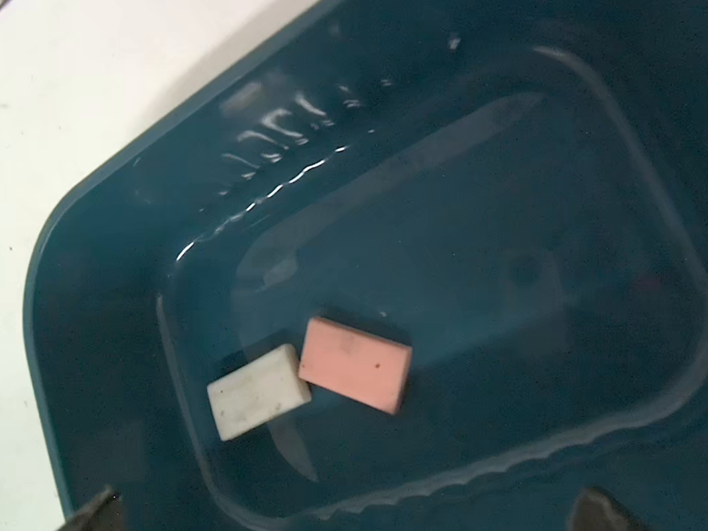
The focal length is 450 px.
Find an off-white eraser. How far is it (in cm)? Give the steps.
Location: (263, 389)
Opposite edges: (244, 366), (269, 419)
Span in the image = √((269 - 244)² + (419 - 366)²) = 59 px
Actual span ≈ 2.5 cm
Distance = focal length × actual span / span in the image = 450 × 2.5 / 59 = 19.1 cm
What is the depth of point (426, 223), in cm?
18.3
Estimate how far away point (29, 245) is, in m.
0.28
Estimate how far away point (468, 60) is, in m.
0.17
